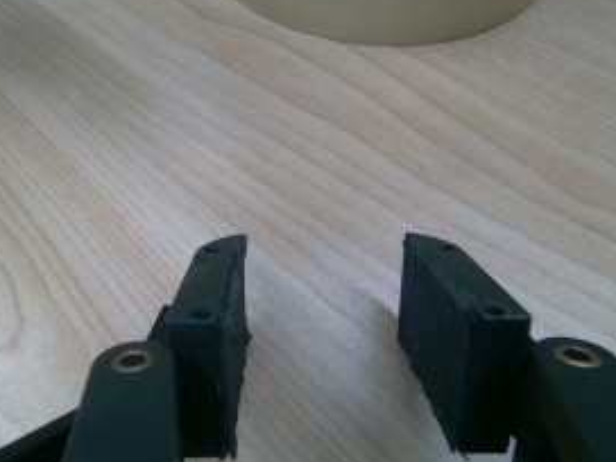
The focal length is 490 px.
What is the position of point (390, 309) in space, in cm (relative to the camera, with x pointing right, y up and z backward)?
(1.9, -1.8, -11.3)

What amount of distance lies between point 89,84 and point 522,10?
0.148 m

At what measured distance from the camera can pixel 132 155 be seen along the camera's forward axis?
0.445 ft

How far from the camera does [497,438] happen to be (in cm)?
6.7

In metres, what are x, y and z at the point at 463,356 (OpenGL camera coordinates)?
(0.020, -0.016, -0.064)

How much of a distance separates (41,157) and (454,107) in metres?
0.120

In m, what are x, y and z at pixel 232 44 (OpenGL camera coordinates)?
(-0.025, 0.062, -0.163)

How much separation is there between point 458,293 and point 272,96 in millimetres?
100

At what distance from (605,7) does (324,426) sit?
17.5 cm

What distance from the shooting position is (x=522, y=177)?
136 millimetres

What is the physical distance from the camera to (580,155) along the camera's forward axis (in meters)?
0.141

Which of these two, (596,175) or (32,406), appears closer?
(32,406)

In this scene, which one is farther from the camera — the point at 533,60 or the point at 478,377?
the point at 533,60

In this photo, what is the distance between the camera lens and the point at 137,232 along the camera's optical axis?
0.400 ft

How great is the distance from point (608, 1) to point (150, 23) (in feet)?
0.532

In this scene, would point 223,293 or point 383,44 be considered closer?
point 223,293

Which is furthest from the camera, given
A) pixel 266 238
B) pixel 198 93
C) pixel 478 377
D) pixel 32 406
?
pixel 198 93

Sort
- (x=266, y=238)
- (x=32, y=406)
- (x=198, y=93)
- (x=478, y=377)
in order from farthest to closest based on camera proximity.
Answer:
(x=198, y=93) > (x=266, y=238) > (x=32, y=406) > (x=478, y=377)

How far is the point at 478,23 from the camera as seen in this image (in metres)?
0.165

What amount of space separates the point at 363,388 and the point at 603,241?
7.2 centimetres

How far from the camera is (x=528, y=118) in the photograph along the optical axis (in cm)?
14.8

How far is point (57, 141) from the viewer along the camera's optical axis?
5.41 inches

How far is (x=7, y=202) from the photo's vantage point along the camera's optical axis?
0.410ft
